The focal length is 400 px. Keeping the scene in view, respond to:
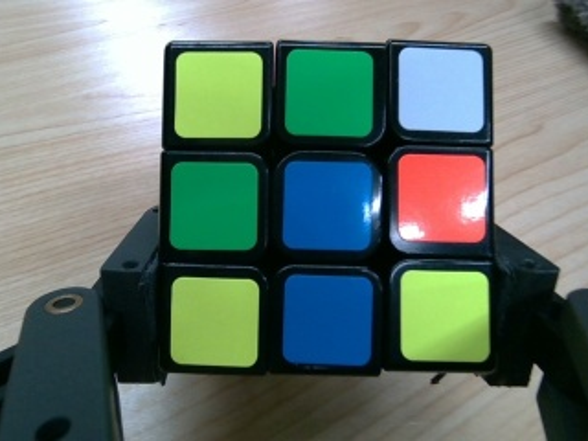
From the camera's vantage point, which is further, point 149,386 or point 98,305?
point 149,386

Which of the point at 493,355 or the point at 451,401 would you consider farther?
the point at 451,401

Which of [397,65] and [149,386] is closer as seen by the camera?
[397,65]

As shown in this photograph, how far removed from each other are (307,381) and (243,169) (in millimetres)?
71

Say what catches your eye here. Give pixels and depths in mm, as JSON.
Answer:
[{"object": "cube", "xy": [327, 204], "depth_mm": 72}]

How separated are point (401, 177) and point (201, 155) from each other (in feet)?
0.119

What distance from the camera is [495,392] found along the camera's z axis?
0.398 ft

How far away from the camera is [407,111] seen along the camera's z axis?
0.240 ft

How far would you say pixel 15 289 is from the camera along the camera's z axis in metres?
0.116

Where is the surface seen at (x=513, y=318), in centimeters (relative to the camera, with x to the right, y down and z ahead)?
(3.9, 1.7, 7.3)

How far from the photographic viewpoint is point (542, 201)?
0.170 meters

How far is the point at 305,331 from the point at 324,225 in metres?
0.019

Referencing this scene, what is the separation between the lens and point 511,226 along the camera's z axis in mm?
159

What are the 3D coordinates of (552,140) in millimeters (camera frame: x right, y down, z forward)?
(120, -37, 193)

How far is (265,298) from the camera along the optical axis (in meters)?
0.071

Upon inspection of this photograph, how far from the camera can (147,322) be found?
0.070m

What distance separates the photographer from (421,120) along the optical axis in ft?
0.241

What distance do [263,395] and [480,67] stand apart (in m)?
0.095
